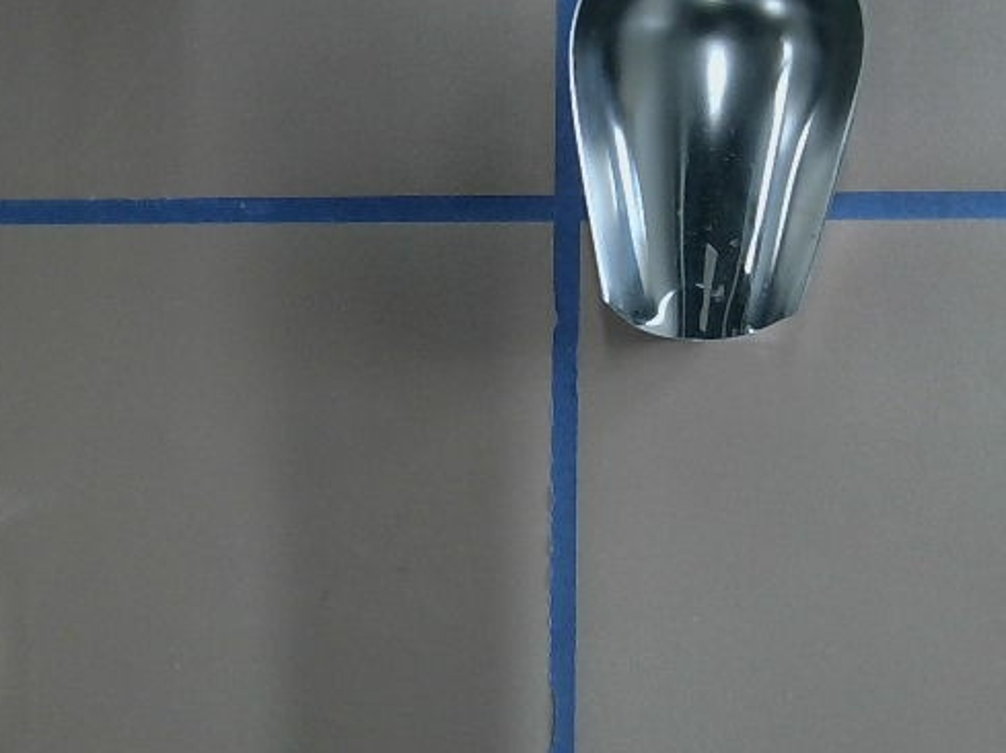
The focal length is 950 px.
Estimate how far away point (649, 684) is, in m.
0.359
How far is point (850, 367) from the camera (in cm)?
35.1
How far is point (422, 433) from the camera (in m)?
0.367
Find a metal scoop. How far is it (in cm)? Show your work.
Position in the image: (719, 108)
Edge pixels: (570, 95), (854, 95)
Span in the image = 854 - 570 = 284 px
Physical span ≈ 9.4 cm
Distance from the camera = focal length · physical span / span in the image = 950 · 9.4 / 284 = 31.4 cm
